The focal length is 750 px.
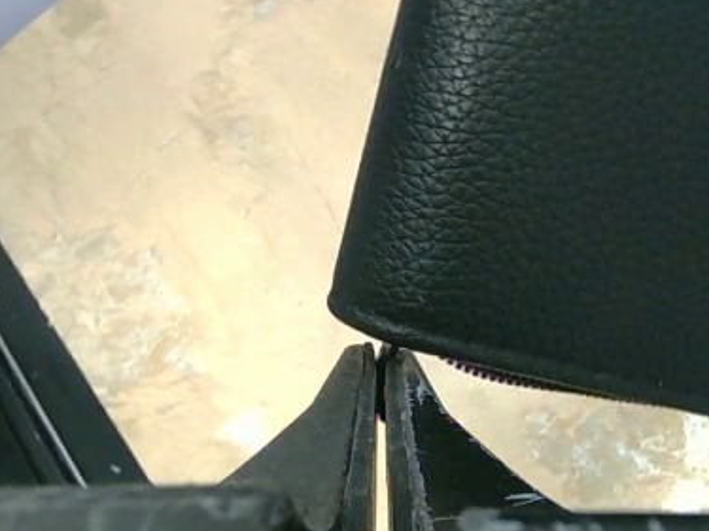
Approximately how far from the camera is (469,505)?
2.88 inches

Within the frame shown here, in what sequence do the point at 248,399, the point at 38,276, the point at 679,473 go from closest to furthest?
the point at 679,473
the point at 248,399
the point at 38,276

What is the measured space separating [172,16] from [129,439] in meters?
0.323

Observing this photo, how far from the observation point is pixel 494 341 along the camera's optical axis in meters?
0.112

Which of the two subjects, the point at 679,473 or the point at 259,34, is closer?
the point at 679,473

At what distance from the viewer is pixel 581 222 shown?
0.359ft

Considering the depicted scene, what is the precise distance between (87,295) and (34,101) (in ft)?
0.605

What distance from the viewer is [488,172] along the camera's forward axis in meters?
0.107

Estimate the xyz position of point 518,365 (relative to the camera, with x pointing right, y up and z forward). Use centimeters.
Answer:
(2.5, -1.5, 11.3)

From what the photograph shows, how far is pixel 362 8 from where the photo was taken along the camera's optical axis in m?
0.529

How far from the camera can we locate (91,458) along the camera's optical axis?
0.452 metres

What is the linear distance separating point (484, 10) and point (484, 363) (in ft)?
0.170

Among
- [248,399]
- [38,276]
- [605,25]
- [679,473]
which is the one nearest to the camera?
[605,25]

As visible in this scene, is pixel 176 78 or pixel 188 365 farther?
pixel 176 78

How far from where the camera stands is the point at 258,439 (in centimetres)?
42.6

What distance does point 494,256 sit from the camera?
0.359 ft

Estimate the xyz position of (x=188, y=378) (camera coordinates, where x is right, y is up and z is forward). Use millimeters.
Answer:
(-100, -69, 453)

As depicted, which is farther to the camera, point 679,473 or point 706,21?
point 679,473

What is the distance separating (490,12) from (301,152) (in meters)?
0.397

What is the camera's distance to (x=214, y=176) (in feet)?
1.665

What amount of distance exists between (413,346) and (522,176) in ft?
0.099

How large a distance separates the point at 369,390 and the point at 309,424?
0.018 m

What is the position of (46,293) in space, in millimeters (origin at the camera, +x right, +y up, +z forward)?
(-207, -19, 508)
